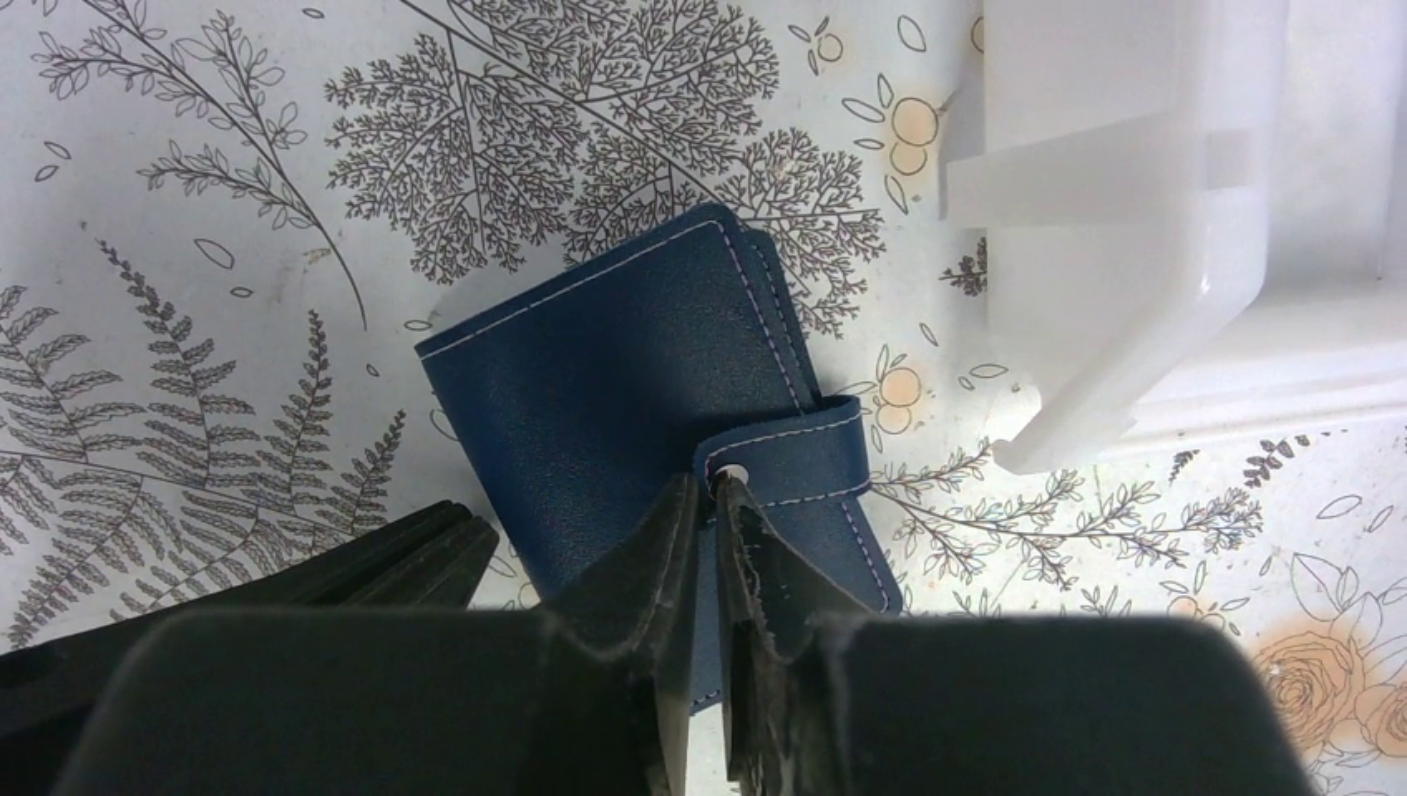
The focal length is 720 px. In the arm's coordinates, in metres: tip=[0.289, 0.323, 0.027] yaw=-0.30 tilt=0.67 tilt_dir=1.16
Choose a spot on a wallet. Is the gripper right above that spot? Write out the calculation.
Wallet: pixel (628, 380)
Spot straight below the gripper: (700, 463)
Gap right in the image ~ -0.016 m
Gap up in the image ~ 0.023 m
Image right, in the arm's axes = (cos(yaw), sin(yaw)) = (cos(-0.30), sin(-0.30)) = (0.955, -0.296)
Image up, in the arm's axes = (-sin(yaw), cos(yaw)) = (0.296, 0.955)
Move = gap right * image right + gap up * image up = -0.016 * (0.955, -0.296) + 0.023 * (0.296, 0.955) = (-0.008, 0.027) m
Goal = tip + move = (0.289, 0.323) + (-0.008, 0.027) = (0.281, 0.350) m
Distance to move = sqrt((-0.008)**2 + 0.027**2) = 0.028 m
Lined up (within 0.02 m)? 0.028 >= 0.02, so no
